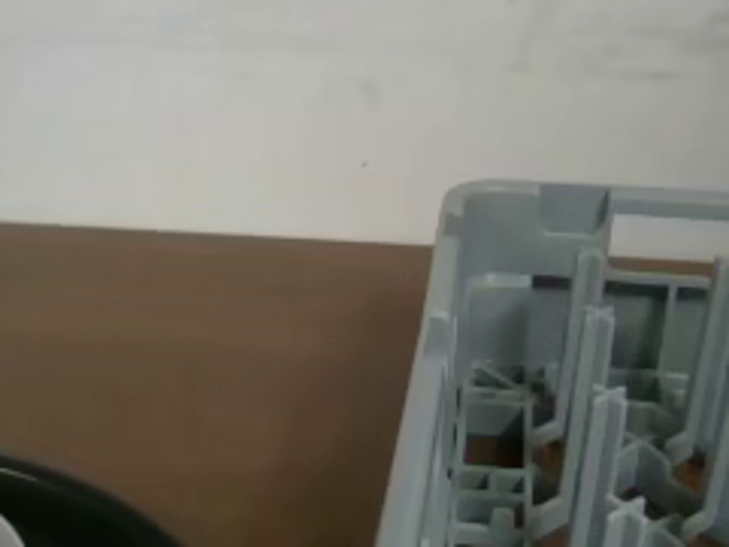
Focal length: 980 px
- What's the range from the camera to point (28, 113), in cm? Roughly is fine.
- ~62cm
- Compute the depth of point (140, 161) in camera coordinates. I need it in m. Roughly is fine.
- ~0.63m
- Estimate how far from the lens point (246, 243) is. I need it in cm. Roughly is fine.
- ~63cm
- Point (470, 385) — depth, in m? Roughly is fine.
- ~0.44m
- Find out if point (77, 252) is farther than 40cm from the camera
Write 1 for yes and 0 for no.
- 1
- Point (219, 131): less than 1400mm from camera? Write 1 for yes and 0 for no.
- 1
